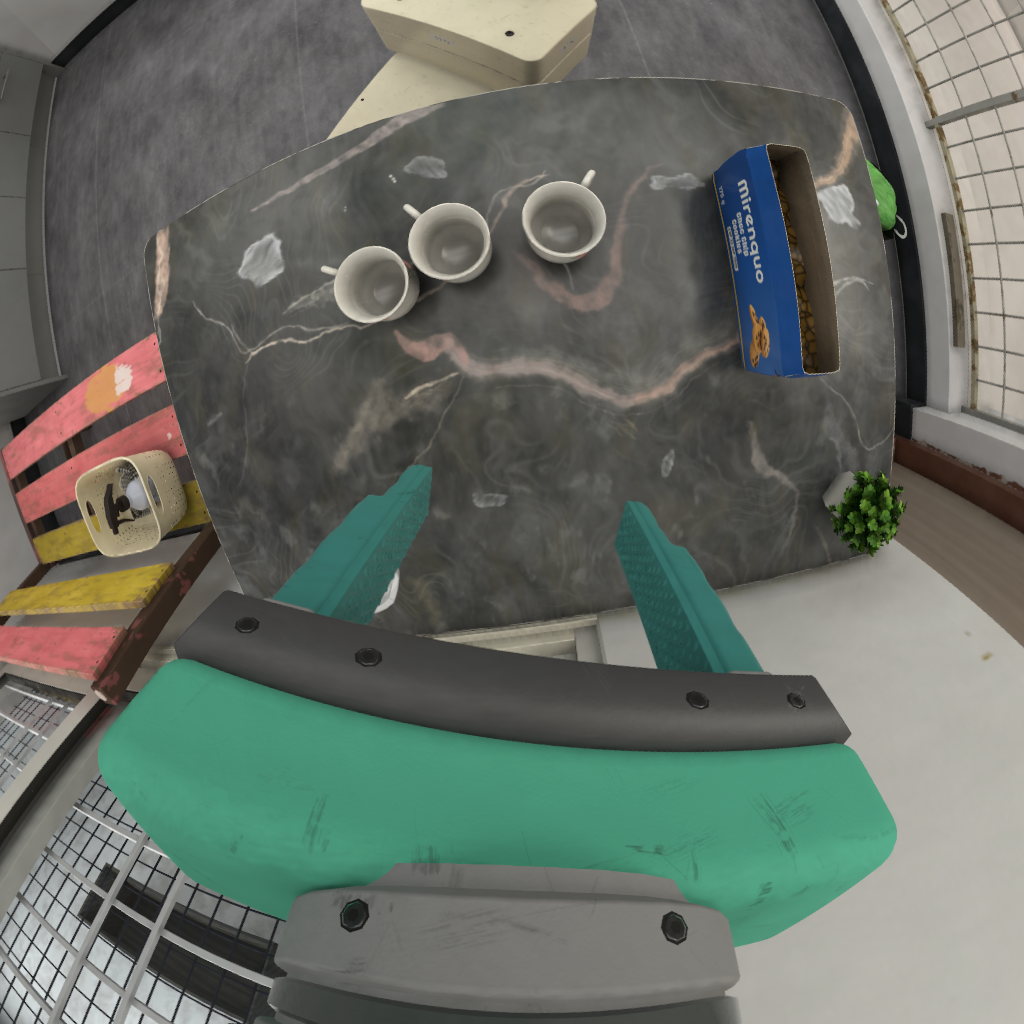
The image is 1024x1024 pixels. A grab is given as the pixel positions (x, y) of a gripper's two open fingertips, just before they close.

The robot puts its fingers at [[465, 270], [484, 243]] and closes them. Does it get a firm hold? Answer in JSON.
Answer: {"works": false, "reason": "too_narrow"}

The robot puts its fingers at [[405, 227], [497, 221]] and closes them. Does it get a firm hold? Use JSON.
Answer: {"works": true}

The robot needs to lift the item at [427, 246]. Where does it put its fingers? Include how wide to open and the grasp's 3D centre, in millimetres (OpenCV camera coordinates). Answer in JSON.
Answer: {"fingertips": [[404, 225], [498, 225]], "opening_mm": 85, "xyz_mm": [-54, -255, 337]}

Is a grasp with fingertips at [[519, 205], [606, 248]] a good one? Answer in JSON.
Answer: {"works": true}

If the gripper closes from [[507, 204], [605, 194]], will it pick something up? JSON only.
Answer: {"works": true}

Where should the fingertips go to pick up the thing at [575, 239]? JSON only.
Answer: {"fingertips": [[513, 211], [611, 235]]}

